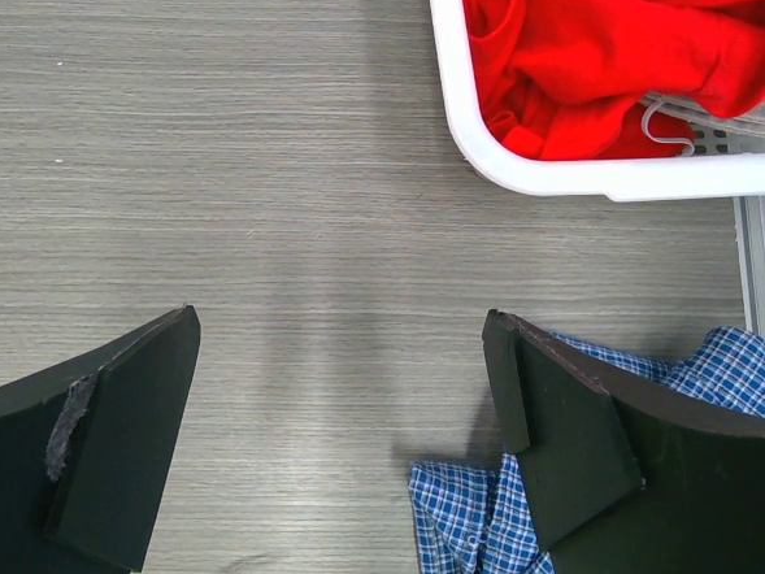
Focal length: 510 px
Operator: How far is the white basket near [729, 168] displaced sideways from the gripper fingers? Tell me briefly.
Robot: My estimate is 15.5 cm to the right.
Operator: How far is the blue checked cloth near [474, 527] displaced sideways from the gripper fingers? Tell me briefly.
Robot: My estimate is 6.1 cm to the right.
Operator: How far is the red garment near [576, 31] displaced sideways from the gripper fingers? Tell me briefly.
Robot: My estimate is 9.8 cm to the right.
Operator: Along the gripper's forward direction, how far do the fingertips have left to the white basket near [729, 168]? Tell me briefly.
Robot: Close to 7.8 cm.
Operator: depth of the red garment near [576, 31]
Tell me briefly.
Robot: 21.5 cm.
